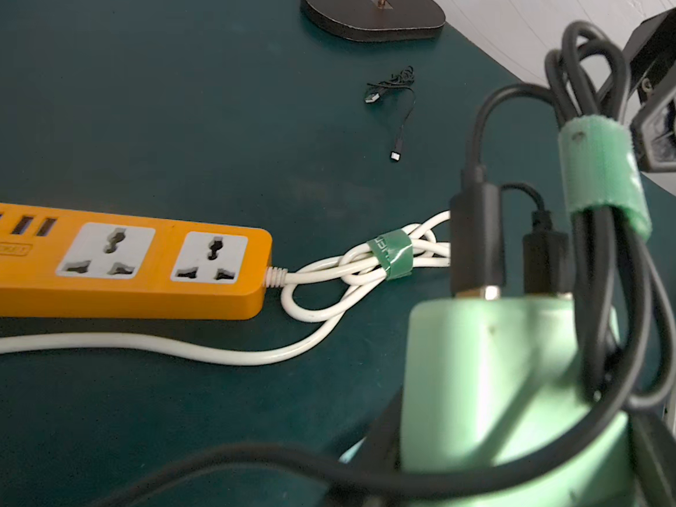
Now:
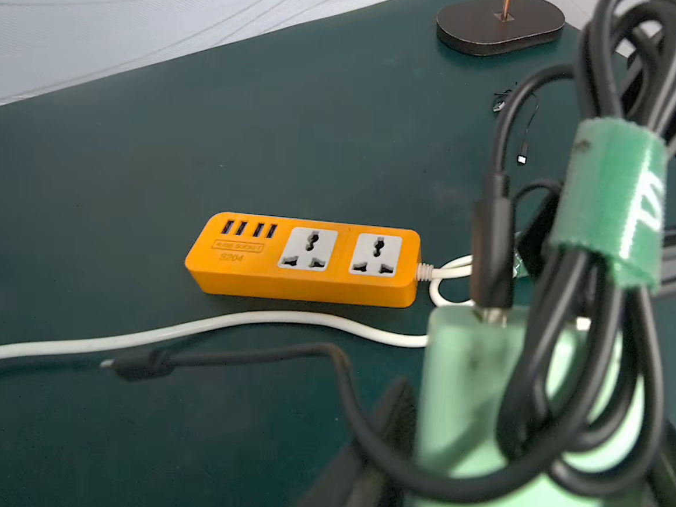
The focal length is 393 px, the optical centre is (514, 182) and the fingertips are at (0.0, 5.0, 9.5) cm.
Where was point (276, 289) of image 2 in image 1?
[51, 304]
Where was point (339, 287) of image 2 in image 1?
[154, 298]
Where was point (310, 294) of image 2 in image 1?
[108, 309]
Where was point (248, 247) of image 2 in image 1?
[3, 248]
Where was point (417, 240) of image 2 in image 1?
[268, 240]
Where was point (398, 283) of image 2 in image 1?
[241, 290]
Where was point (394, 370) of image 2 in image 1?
[230, 395]
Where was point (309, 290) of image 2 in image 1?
[107, 304]
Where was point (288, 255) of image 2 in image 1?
[74, 259]
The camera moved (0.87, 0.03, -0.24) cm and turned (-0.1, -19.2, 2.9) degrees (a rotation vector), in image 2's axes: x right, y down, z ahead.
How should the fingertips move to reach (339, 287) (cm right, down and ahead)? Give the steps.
Match in image 1: (154, 298)
Lens distortion: small
With the camera's turn undone = (154, 298) rotated by (0.1, 19.2, -2.9) degrees = (350, 286)
Parallax in x = 350 - 339 = 11 px
Pixels from centre = 350 - 514 = -164 px
Depth = (focal length * move right - pixels from centre * move ahead) / parallax = (393 * 0.87 - (-164) * (-0.24)) / 11 = (341.91 - 39.36) / 11 = 302.55 / 11 = 27.5 cm
Right of the camera ~ -12.3 cm
Down from the camera ~ 6.9 cm
From the fingertips = (right, down, depth) - fingertips = (-12.3, 6.9, 27.5) - (0.0, 5.0, 9.5) = (-12.3, 1.9, 18.0) cm
Would the fingertips close on that exact spot? no
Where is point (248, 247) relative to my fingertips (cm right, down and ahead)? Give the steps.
Match in image 1: (3, 248)
Lens distortion: small, but non-square pixels can throw off triangulation
Estimated depth ~ 28.1 cm
Right of the camera ~ -19.0 cm
Down from the camera ~ 4.4 cm
From the fingertips = (right, down, depth) - fingertips = (-19.0, 4.4, 28.1) - (0.0, 5.0, 9.5) = (-19.0, -0.6, 18.6) cm
Would the fingertips close on that exact spot? no
